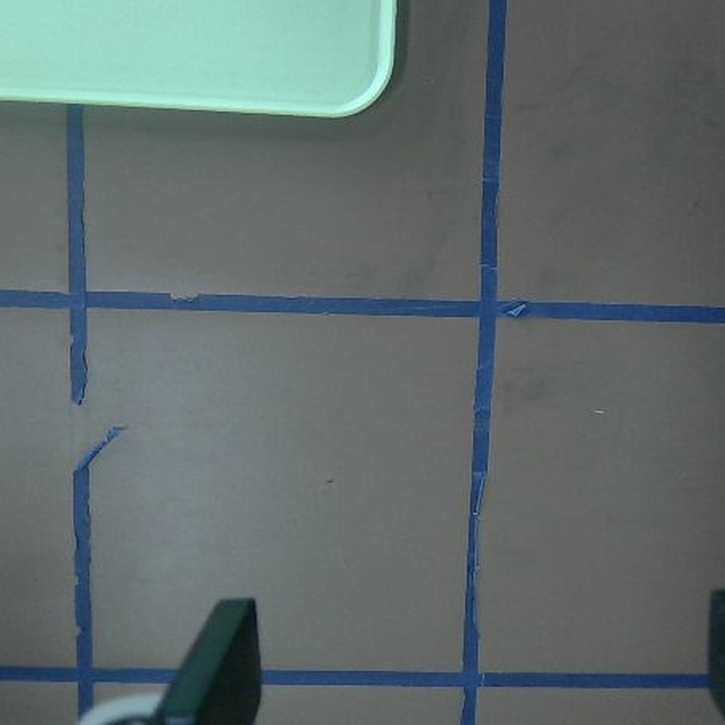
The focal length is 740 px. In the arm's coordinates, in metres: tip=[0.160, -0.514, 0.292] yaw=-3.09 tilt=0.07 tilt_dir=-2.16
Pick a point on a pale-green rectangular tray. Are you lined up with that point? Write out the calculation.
Pale-green rectangular tray: pixel (223, 35)
Spot straight below the gripper: (429, 415)
Gap right in the picture ≈ -0.113 m
Gap up in the picture ≈ 0.222 m
Picture right, in the arm's axes = (cos(yaw), sin(yaw)) = (cos(-3.09), sin(-3.09)) = (-0.999, -0.052)
Picture up, in the arm's axes = (-sin(yaw), cos(yaw)) = (0.052, -0.999)
Move = gap right × picture right + gap up × picture up = -0.113 × (-0.999, -0.052) + 0.222 × (0.052, -0.999) = (0.124, -0.216) m
Target = tip + move = (0.160, -0.514) + (0.124, -0.216) = (0.284, -0.730) m
Length of the move = √(0.124² + (-0.216)²) = 0.249 m
Lined up (within 0.02 m)? 0.249 ≥ 0.02, so no
